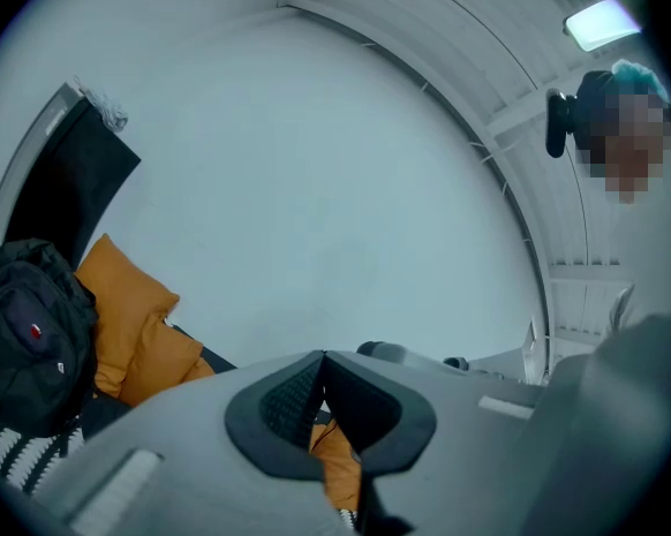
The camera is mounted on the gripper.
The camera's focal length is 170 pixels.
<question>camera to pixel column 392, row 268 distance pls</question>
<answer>885 mm.</answer>
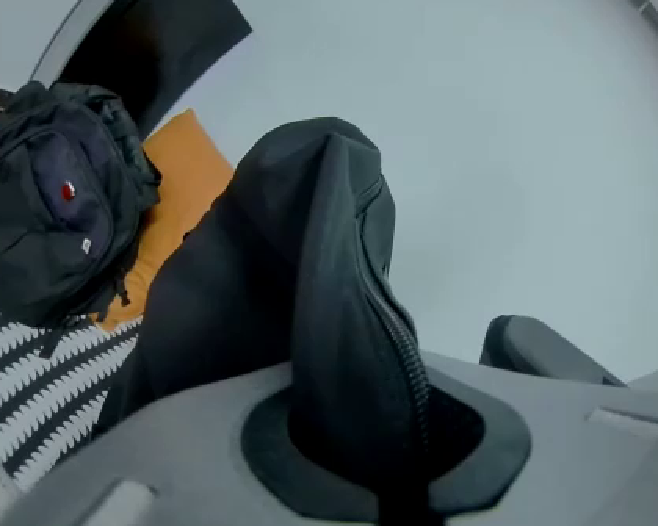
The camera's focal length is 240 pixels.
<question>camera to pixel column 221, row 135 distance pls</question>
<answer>727 mm.</answer>
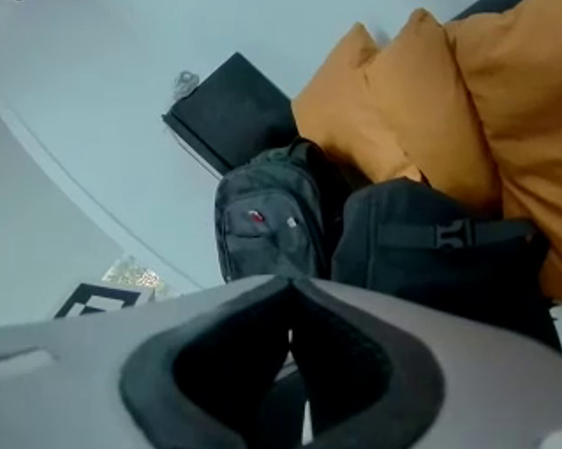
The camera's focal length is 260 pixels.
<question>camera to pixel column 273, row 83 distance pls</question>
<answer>1020 mm.</answer>
